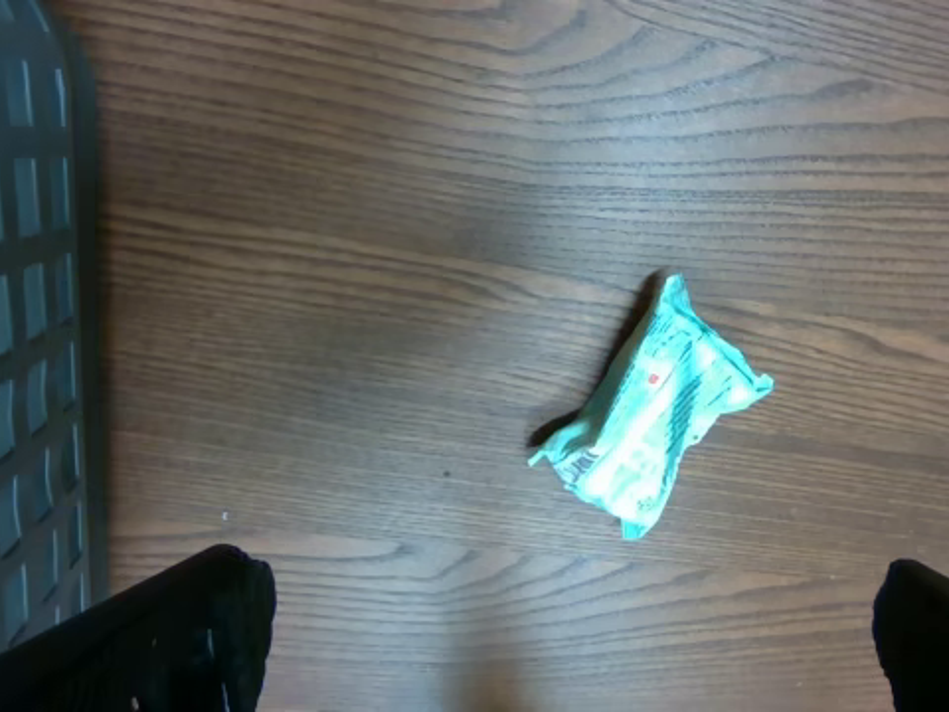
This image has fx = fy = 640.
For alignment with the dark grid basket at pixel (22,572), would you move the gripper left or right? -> left
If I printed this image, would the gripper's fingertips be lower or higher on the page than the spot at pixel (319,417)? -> lower
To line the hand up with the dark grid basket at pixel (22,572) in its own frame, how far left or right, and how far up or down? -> left by 20.3 centimetres and down by 10.3 centimetres
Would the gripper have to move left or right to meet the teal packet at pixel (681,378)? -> right
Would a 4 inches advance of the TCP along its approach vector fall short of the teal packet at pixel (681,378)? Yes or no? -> yes
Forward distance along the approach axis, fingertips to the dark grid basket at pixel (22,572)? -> ~10.6 centimetres
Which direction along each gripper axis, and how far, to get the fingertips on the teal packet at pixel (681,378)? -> right by 5.4 centimetres, down by 7.4 centimetres and forward by 20.5 centimetres
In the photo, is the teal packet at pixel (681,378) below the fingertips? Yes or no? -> no
